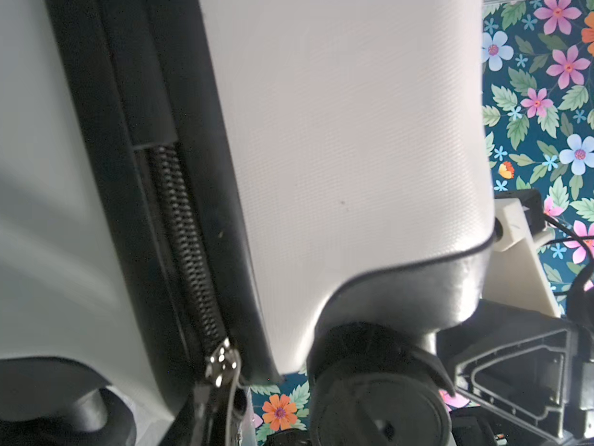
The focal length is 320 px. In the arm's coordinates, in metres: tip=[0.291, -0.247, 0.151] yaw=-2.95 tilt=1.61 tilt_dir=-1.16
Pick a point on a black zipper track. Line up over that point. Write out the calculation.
Black zipper track: pixel (184, 235)
Where the gripper would land: (236, 410)
Gap right in the picture ≈ -0.050 m
Gap up in the picture ≈ 0.003 m
Picture right, in the arm's axes = (cos(yaw), sin(yaw)) = (cos(-2.95), sin(-2.95)) = (-0.982, -0.190)
Picture up, in the arm's axes = (-sin(yaw), cos(yaw)) = (0.190, -0.982)
Move = gap right × picture right + gap up × picture up = -0.050 × (-0.982, -0.190) + 0.003 × (0.190, -0.982) = (0.050, 0.007) m
Target = tip + move = (0.291, -0.247) + (0.050, 0.007) = (0.341, -0.240) m
Distance to move = √(0.050² + 0.007²) = 0.050 m
Lined up before the move (within 0.02 m)? 0.050 ≥ 0.02, so no
